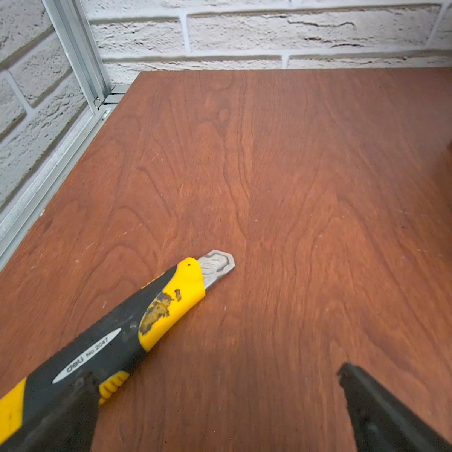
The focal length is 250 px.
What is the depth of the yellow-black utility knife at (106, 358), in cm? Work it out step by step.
True size ≈ 3.5 cm
Opposite edges: (85, 331), (124, 381)
Size in the image = √((124 − 85)² + (381 − 331)²) = 63 px
Depth = focal length × true size / size in the image = 250 × 3.5 / 63 = 13.9 cm
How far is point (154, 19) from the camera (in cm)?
35.9
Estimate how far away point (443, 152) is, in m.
0.24
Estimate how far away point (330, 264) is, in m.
0.18
